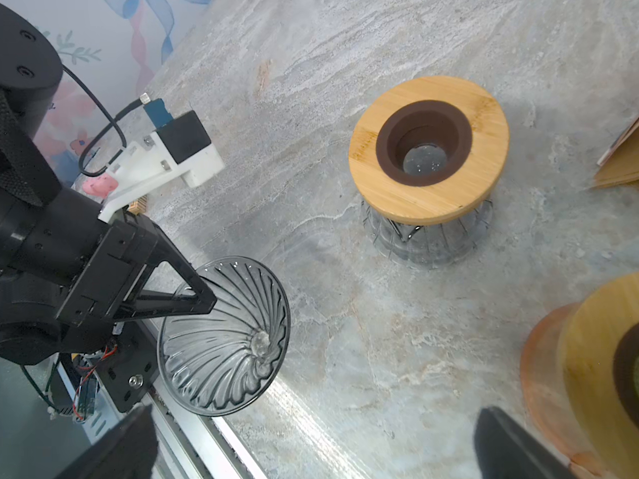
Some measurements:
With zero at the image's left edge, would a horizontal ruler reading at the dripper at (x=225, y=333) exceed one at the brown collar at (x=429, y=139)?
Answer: no
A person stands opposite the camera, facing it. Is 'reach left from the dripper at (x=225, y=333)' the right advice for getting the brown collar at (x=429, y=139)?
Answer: yes
